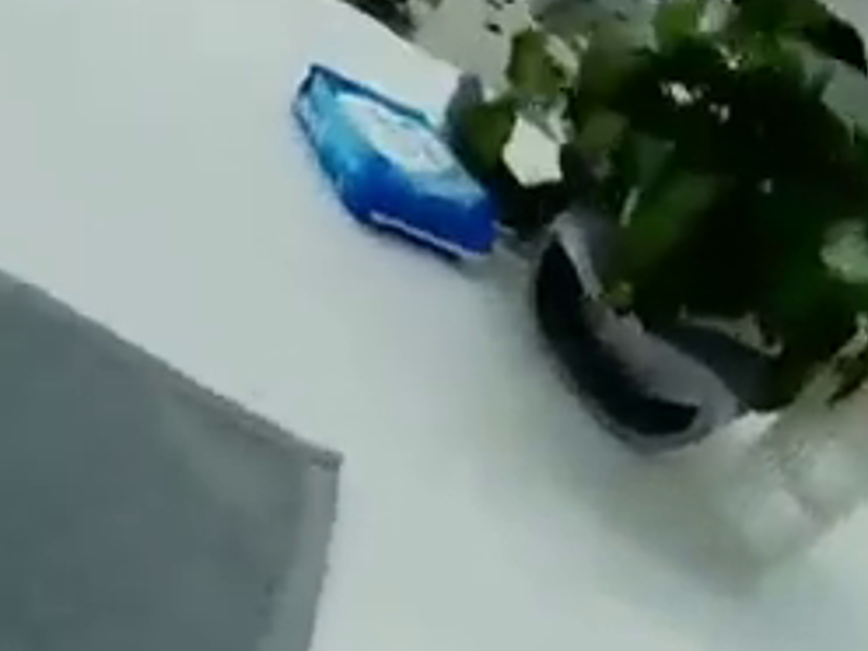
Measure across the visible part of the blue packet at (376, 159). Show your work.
Actual size ≈ 14.9 cm
Endpoints: (300, 123), (496, 217)
Size in the image = √((496 − 300)² + (217 − 123)²) = 217 px
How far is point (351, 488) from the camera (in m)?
0.278
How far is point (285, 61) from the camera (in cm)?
60.3
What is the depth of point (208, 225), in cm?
34.7
